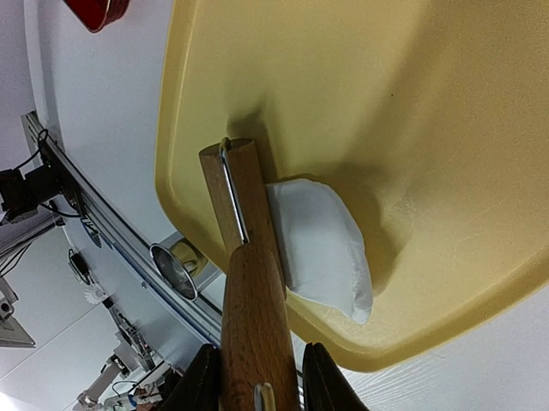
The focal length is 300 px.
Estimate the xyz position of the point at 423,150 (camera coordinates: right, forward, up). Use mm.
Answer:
(61, 105, 22)

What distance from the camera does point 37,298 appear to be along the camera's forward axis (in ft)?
4.030

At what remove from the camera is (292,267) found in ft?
0.561

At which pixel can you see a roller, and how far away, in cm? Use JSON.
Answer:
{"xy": [249, 300], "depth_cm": 10.7}

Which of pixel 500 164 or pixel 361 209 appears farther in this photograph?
pixel 361 209

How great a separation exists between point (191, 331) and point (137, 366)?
2.416ft

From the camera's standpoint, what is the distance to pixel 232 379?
78mm

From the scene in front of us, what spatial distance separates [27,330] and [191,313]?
163.1 centimetres

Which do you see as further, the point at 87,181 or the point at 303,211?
the point at 87,181

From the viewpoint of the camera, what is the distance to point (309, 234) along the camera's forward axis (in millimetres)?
152

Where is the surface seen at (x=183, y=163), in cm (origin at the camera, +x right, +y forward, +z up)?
(-6.3, 21.0, 3.2)

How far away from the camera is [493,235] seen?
0.328 ft

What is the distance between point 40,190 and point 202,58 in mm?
451

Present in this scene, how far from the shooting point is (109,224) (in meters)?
0.382

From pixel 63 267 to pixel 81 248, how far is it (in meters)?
0.943

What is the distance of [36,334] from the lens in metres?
1.220

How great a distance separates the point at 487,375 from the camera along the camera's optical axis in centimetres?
13.0

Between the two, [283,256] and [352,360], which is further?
[352,360]
